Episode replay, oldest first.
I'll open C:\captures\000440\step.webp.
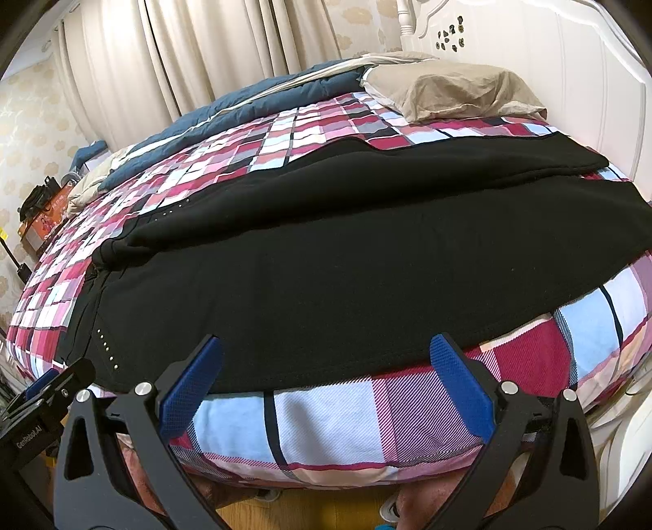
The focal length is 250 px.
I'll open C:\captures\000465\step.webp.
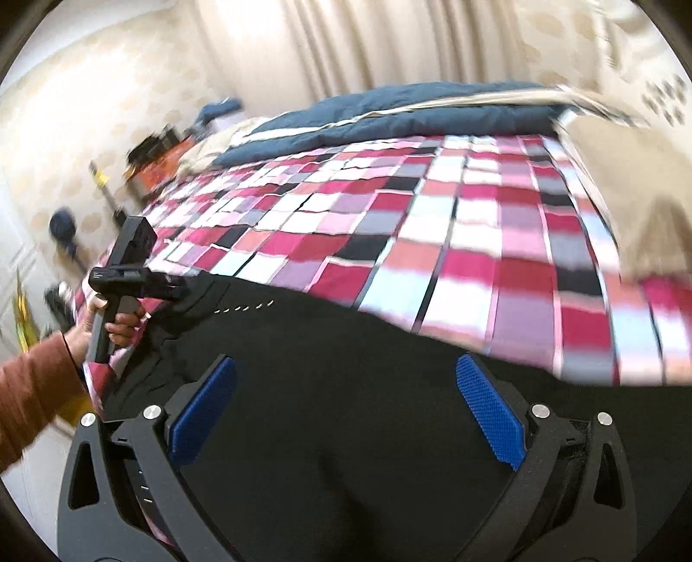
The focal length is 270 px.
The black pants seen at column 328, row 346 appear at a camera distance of 240mm.
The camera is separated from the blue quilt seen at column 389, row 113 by 684mm.
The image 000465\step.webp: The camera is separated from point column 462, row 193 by 406mm.
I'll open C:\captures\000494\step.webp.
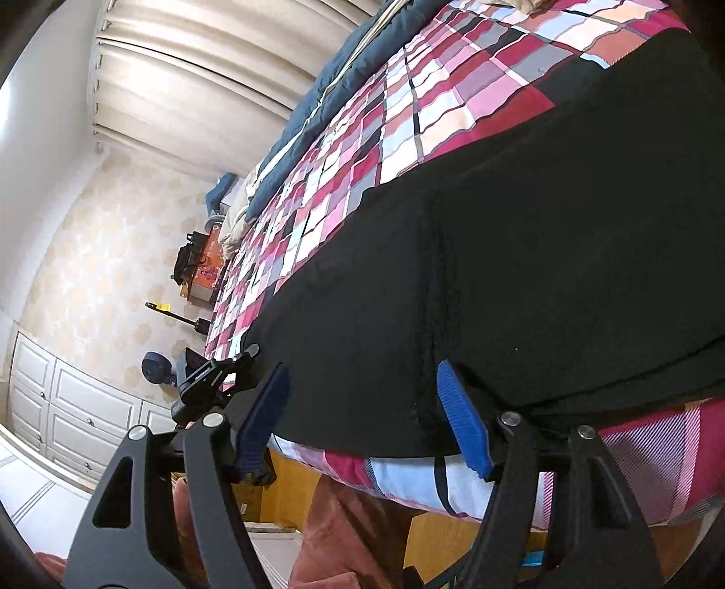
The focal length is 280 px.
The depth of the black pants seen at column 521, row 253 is 123mm.
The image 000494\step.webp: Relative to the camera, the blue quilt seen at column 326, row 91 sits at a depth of 783mm.
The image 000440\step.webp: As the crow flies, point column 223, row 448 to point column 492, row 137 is 510mm.
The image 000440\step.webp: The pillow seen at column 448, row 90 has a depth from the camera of 389mm.
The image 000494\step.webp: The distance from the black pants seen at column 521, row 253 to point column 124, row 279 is 2626mm.
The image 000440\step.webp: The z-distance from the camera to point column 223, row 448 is 133mm.
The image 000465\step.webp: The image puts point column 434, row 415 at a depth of 171mm.
